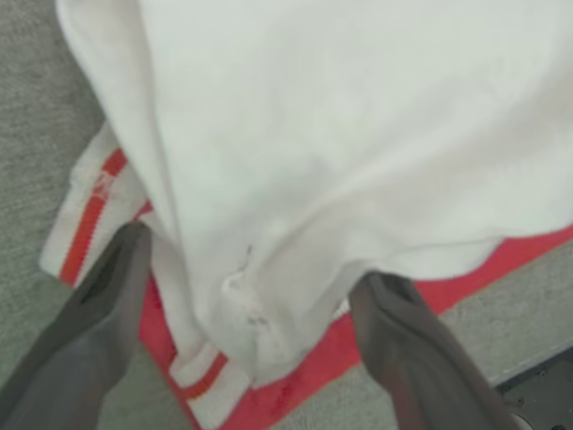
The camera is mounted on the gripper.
> between the point at x=561, y=383 and the point at x=101, y=135 which is further from camera
A. the point at x=561, y=383
B. the point at x=101, y=135
A.
> what is distance of the point at x=47, y=272 to the camera
A. 98 millimetres
B. 24 millimetres
C. 62 millimetres
D. 39 millimetres
A.
> Is the point at x=82, y=180 more than 39 millimetres from where the picture was taken?
A. Yes
B. No
A.
